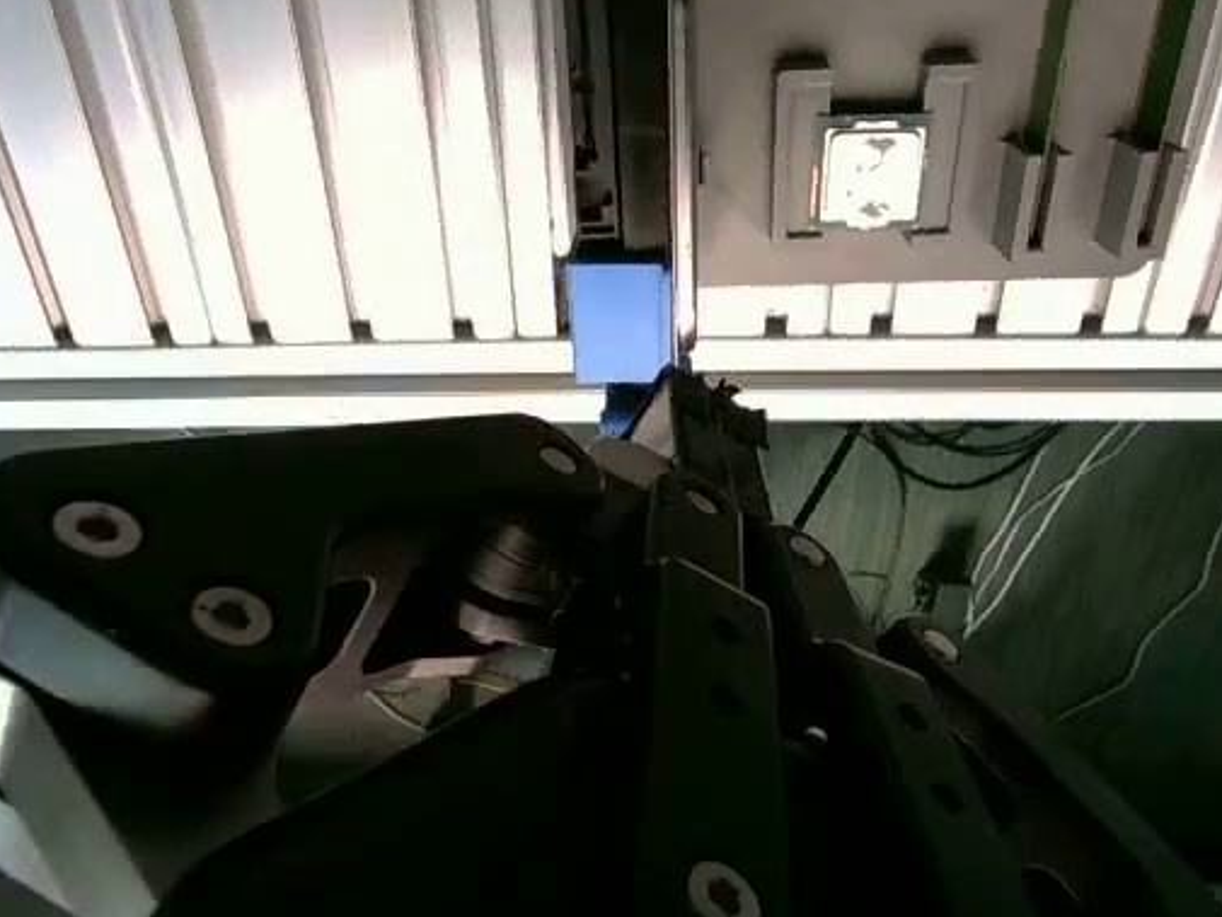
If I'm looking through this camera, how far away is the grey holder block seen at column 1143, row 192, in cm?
30.3 cm
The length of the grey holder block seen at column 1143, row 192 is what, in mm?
33 mm
